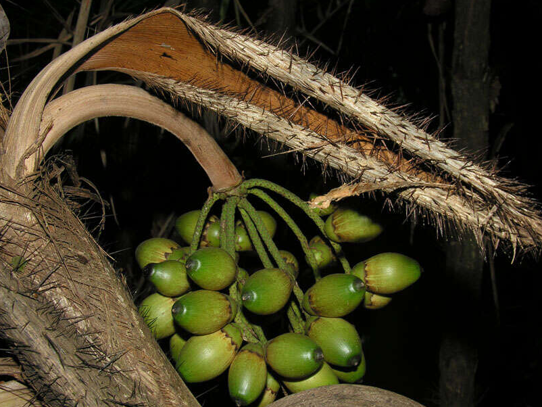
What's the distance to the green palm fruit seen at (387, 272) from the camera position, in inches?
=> 11.8
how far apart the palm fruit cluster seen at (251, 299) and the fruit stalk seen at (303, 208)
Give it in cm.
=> 5.3
